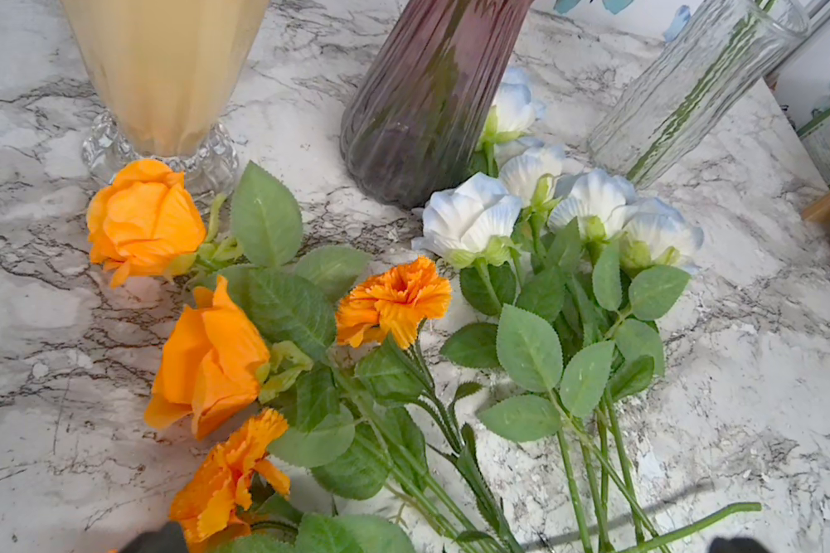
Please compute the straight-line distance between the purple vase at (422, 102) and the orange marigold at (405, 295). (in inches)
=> 5.1 inches.
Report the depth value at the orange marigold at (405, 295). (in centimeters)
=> 30.5 centimeters.
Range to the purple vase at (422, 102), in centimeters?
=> 36.6 centimeters.
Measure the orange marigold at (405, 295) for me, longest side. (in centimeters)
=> 6.1 centimeters.
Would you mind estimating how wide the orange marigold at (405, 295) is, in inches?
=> 1.6 inches.
